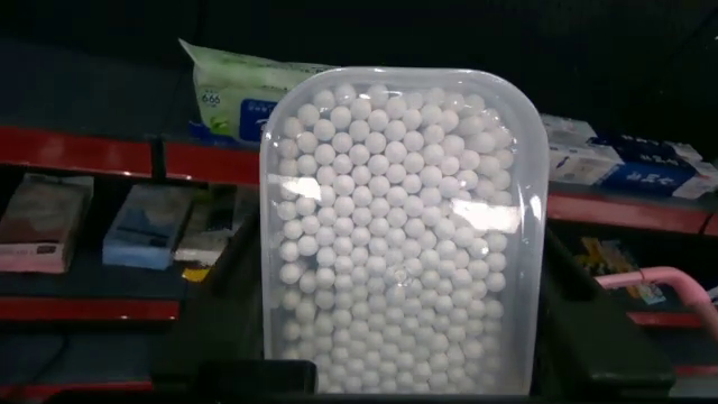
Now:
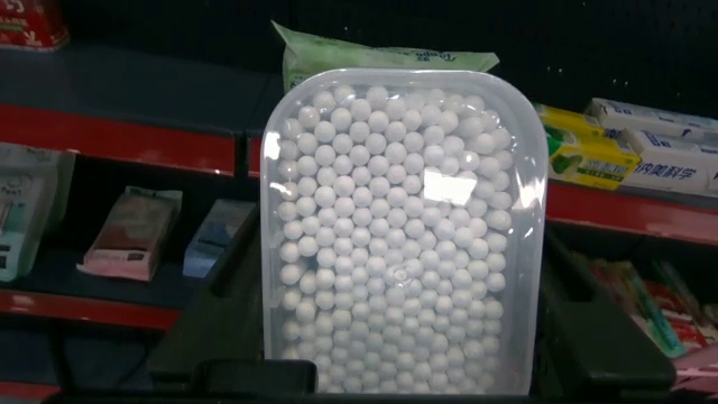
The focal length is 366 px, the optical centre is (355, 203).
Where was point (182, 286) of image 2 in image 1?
[104, 276]
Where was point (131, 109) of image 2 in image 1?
[34, 115]
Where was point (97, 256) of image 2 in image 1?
[2, 252]
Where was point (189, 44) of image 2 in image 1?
[89, 34]
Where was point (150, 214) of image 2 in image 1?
[59, 204]
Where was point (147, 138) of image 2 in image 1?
[55, 144]
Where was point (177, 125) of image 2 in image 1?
[88, 131]
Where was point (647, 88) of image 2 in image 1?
[526, 81]
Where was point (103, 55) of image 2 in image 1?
out of view
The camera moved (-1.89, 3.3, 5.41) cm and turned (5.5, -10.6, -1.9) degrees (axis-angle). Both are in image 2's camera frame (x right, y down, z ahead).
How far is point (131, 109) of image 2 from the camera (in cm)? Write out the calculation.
Same point in image 1: (34, 115)
Lens distortion: small
With the camera's turn undone = (34, 115) rotated by (-5.5, 10.6, 1.9) degrees = (144, 152)
Parallax in y = 152 - 109 = 43 px
Pixels from centre = 152 - 203 = -51 px
Depth = (focal length * move down - pixels from centre * move ahead) / parallax = (366 * 3.3 - (-51) * 5.41) / 43 = (1207.8 - (-275.91)) / 43 = 1483.71 / 43 = 34.5 cm
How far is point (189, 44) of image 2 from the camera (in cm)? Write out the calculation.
Same point in image 1: (89, 34)
Lens distortion: small
With the camera's turn undone = (89, 34) rotated by (-5.5, 10.6, 1.9) degrees = (193, 83)
Parallax in y = 83 - 44 = 39 px
Pixels from centre = 83 - 203 = -120 px
Depth = (focal length * move down - pixels from centre * move ahead) / parallax = (366 * 3.3 - (-120) * 5.41) / 39 = (1207.8 - (-649.2)) / 39 = 1857 / 39 = 47.6 cm
